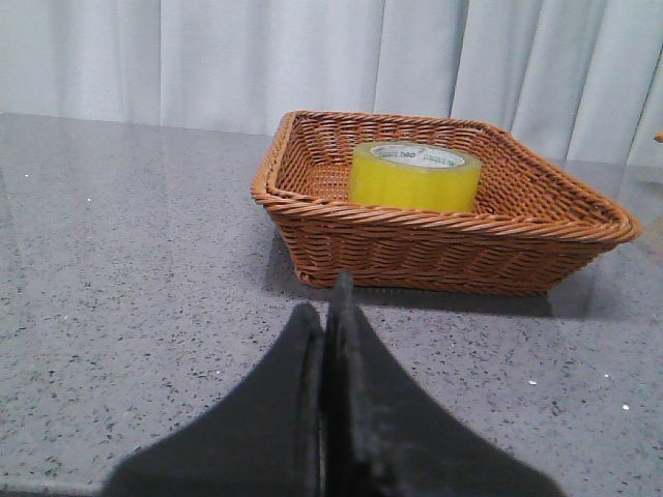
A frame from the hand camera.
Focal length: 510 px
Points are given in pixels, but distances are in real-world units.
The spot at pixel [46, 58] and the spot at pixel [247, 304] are 0.612m apart.
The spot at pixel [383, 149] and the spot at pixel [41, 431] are 0.345m apart.
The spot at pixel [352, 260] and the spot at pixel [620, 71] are 0.628m apart.
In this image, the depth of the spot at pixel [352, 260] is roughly 0.314m.
